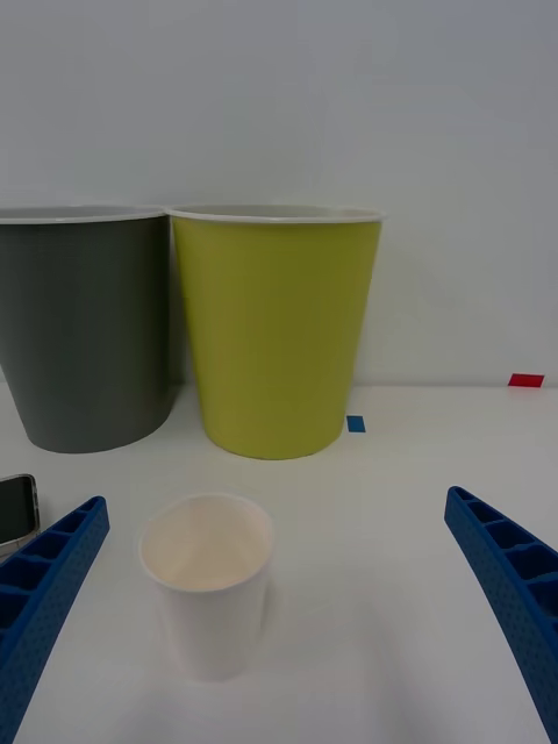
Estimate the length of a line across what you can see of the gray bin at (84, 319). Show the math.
Actual size ≈ 27.0 cm
Edges: (83, 207), (86, 451)
Size in the image = √((86 - 83)² + (451 - 207)²) = 244 px
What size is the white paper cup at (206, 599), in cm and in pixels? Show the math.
Actual size ≈ 10.1 cm
Edges: (206, 494), (206, 680)
Size in the image = 680 - 494 = 186 px
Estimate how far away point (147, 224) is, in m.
0.399
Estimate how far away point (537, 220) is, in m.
0.514
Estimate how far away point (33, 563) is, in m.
0.118
